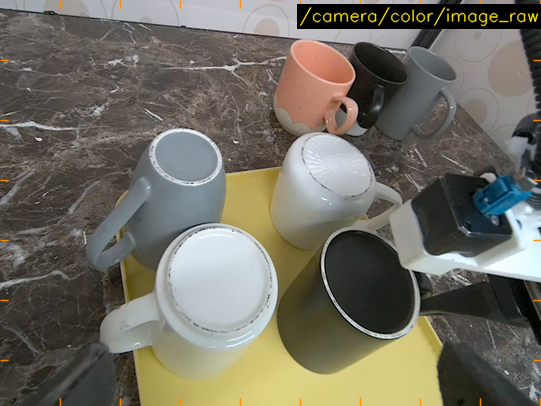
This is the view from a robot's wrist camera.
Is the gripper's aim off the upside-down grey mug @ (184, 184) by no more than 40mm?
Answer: No.
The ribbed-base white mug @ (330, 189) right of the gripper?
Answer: Yes.
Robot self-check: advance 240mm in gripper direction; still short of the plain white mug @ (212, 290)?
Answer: No.
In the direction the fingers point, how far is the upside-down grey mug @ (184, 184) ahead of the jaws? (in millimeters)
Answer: 139
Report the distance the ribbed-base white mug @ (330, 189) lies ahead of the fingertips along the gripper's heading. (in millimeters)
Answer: 191
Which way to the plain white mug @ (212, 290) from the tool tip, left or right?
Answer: left
